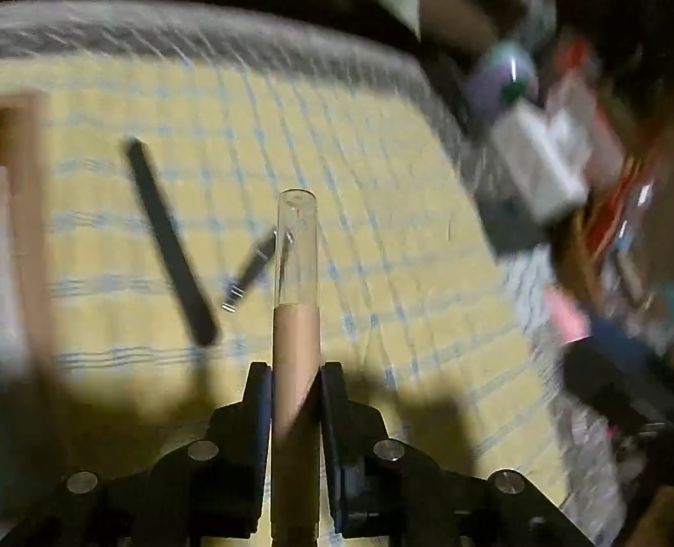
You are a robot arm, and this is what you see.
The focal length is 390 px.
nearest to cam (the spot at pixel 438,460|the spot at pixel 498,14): The spot at pixel 438,460.
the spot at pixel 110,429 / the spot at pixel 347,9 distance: 1044 millimetres.
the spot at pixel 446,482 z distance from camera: 67 millimetres.
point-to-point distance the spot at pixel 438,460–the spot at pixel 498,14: 1562 millimetres.
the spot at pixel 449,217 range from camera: 430 millimetres.
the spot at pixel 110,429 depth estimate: 180 millimetres.
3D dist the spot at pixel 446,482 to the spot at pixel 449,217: 392 millimetres.
